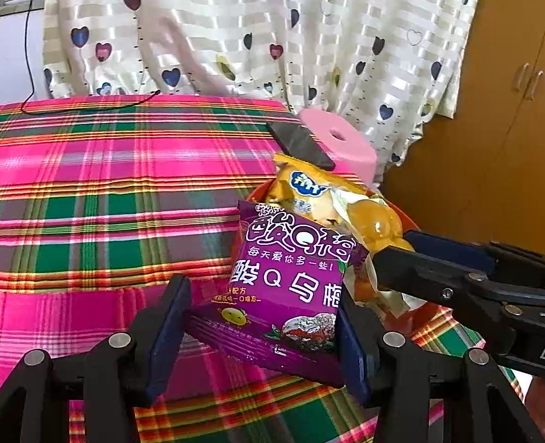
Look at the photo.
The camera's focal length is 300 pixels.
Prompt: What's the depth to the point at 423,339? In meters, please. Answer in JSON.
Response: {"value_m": 0.273}

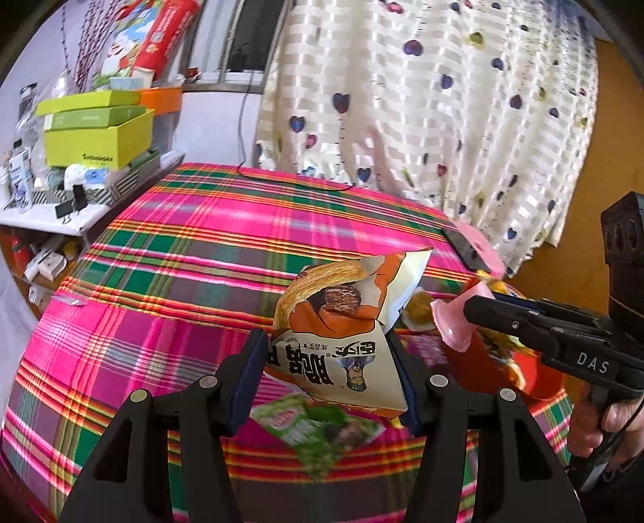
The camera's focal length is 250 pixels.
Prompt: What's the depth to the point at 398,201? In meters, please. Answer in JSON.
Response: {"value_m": 0.643}

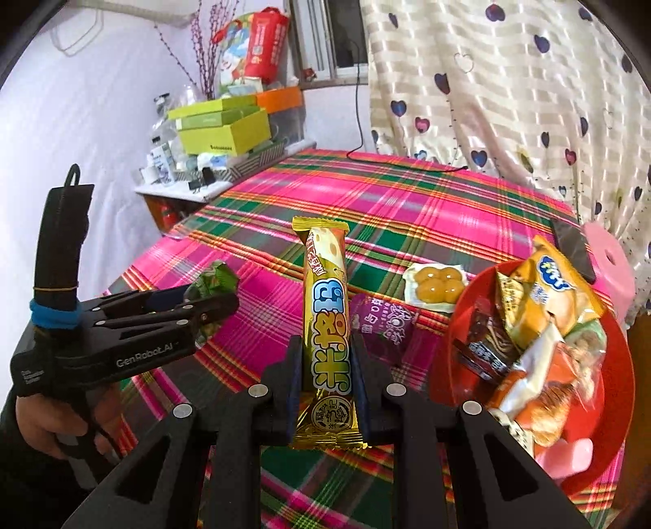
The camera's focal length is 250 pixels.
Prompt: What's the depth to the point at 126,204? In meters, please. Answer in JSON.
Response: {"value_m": 0.871}

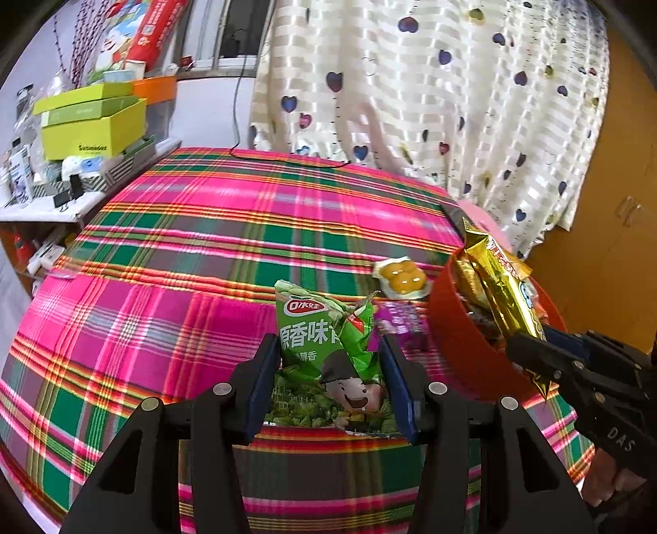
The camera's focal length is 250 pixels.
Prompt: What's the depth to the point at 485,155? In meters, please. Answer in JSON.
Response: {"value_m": 0.669}

